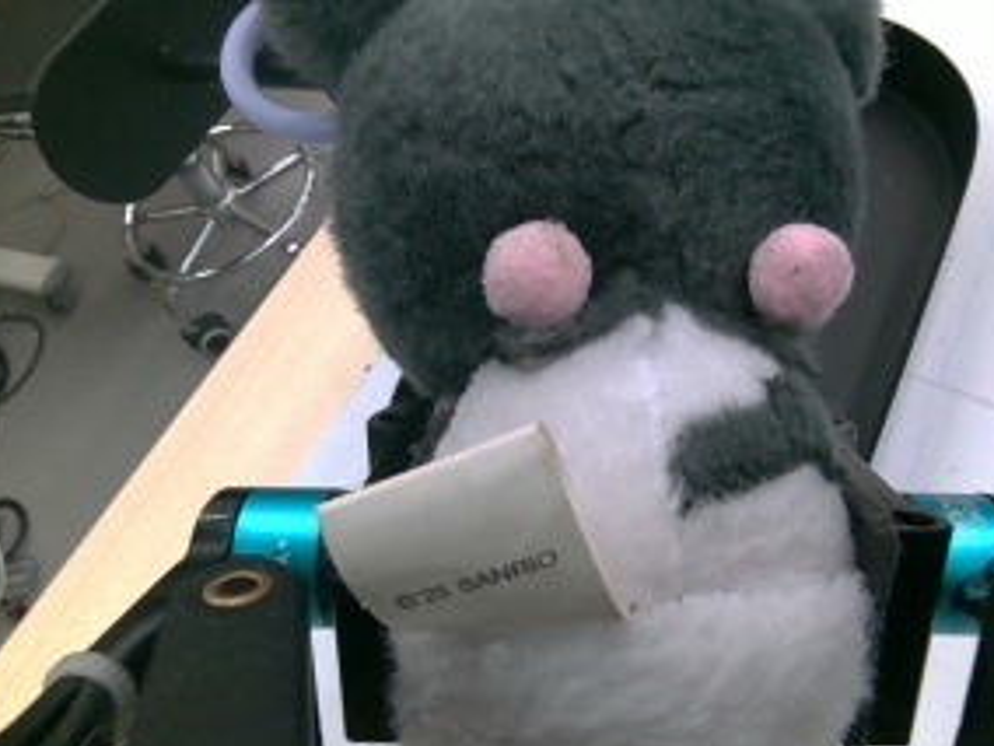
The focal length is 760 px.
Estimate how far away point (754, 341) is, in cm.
6.5
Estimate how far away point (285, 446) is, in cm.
32.5
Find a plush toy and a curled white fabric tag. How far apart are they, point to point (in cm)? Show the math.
Plush toy: pixel (596, 183), depth ≈ 6.4 cm
Curled white fabric tag: pixel (460, 544), depth ≈ 5.4 cm
Offset across the image ≈ 3.1 cm
Depth offset = 6.4 − 5.4 = 1.0 cm
Straight-line distance = √(offset across the image² + depth offset²) = √(3.1² + 1.0²) = 3.3 cm
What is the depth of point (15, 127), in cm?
82.2
